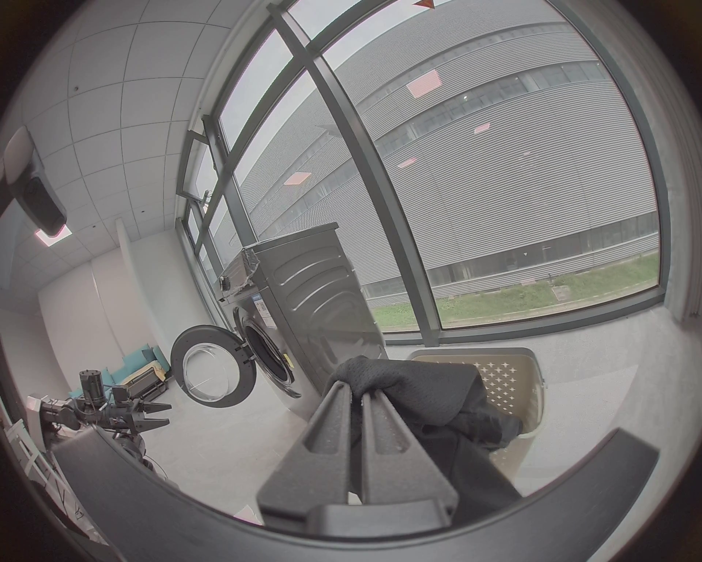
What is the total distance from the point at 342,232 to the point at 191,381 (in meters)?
1.214

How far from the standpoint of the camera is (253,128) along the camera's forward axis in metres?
1.219

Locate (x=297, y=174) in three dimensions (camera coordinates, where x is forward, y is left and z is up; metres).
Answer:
(1.234, 0.394, 0.761)

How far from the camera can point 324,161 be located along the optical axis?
1068mm

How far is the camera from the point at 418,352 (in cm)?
54.4

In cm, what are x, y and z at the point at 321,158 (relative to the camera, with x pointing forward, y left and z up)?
(106.8, 19.3, 76.9)

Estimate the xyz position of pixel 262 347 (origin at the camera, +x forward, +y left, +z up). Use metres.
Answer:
(0.836, 0.432, -0.321)

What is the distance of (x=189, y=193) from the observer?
234.0 centimetres

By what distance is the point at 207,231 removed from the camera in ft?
8.666

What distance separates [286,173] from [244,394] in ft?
4.837

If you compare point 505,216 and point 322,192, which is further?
point 322,192

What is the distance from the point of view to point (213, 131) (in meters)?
1.509

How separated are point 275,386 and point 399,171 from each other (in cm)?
126.3

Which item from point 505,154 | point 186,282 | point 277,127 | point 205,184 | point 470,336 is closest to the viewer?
point 505,154

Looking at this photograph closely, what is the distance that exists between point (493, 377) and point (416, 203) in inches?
32.02

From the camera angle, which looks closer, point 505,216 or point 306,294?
point 306,294

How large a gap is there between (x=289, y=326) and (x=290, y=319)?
19 millimetres

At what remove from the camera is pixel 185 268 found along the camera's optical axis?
3.290 metres

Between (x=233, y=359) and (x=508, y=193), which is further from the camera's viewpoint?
(x=233, y=359)

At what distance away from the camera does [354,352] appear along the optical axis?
2.213 feet

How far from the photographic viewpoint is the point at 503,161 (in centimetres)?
59.0

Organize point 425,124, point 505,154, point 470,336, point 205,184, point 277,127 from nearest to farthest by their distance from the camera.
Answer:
point 505,154 → point 425,124 → point 470,336 → point 277,127 → point 205,184

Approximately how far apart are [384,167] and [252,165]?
1312mm
